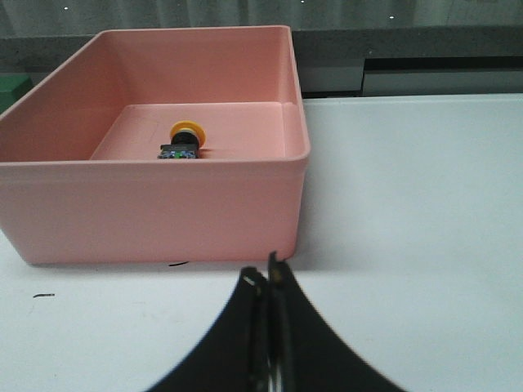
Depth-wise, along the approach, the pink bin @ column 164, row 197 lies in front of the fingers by 15.8 centimetres.
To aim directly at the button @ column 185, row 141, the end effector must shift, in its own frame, down.
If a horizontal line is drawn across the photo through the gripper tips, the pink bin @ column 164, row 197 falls above it.
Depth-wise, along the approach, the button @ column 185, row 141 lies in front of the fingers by 31.2 centimetres.
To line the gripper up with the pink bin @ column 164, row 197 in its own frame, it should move 6.9 centimetres left and 3.3 centimetres down.
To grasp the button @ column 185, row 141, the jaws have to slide left.
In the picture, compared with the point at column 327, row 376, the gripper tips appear higher.
